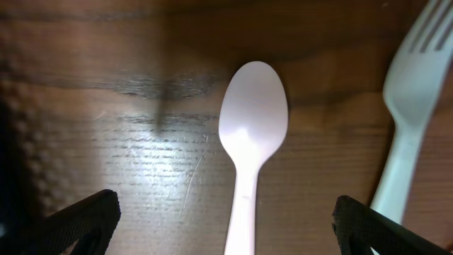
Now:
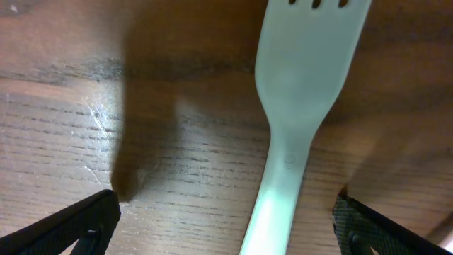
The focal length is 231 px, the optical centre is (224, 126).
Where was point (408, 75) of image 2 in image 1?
out of view
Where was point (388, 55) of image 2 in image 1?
out of view
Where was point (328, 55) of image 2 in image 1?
[425, 73]
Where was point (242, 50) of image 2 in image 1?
[373, 78]
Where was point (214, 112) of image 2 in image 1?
[352, 119]
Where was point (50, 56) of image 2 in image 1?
[253, 97]
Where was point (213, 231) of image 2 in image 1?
hidden
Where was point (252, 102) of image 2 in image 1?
[377, 108]
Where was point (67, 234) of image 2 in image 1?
on the gripper
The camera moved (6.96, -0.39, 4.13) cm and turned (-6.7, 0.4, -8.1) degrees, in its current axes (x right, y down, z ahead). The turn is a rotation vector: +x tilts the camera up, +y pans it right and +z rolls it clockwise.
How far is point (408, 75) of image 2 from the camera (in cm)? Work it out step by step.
In image 1: out of view, so can't triangulate
Depth by eye ≈ 6.8 cm
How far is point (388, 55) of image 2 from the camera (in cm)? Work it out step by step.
In image 1: out of view, so can't triangulate
Depth by eye ≈ 6.5 cm
